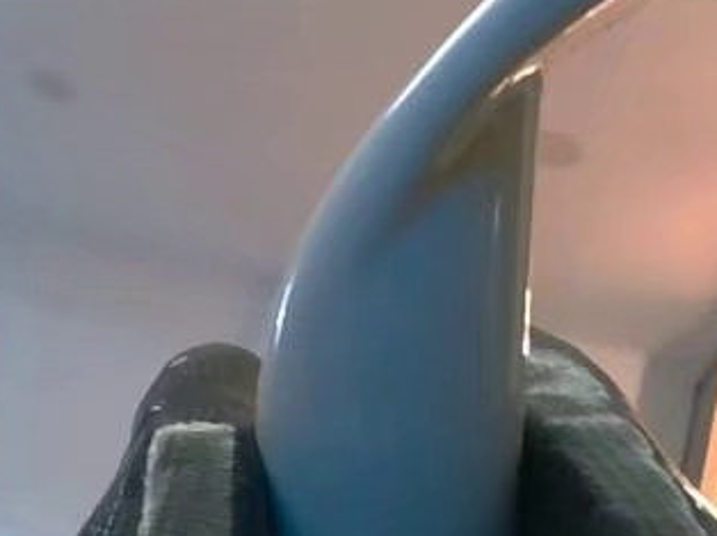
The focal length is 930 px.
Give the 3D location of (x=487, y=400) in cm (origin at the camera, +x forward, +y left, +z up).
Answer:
(6.9, -0.9, -1.0)

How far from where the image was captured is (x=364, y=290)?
67 millimetres

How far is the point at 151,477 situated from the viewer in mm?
65

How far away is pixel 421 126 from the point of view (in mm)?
66

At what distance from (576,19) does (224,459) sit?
39 millimetres

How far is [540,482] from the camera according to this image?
0.07m

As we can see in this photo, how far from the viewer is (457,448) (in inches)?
2.68

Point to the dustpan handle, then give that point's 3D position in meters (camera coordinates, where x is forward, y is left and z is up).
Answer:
[407,502], at (0.068, -0.004, -0.017)

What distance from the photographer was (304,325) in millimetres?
69

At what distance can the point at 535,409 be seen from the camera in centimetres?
7.4

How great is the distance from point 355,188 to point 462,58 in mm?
11

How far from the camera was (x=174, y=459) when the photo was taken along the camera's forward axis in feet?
0.22

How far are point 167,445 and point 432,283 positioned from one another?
0.075 feet

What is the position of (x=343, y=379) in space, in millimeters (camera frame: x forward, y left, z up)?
(67, 1, -8)
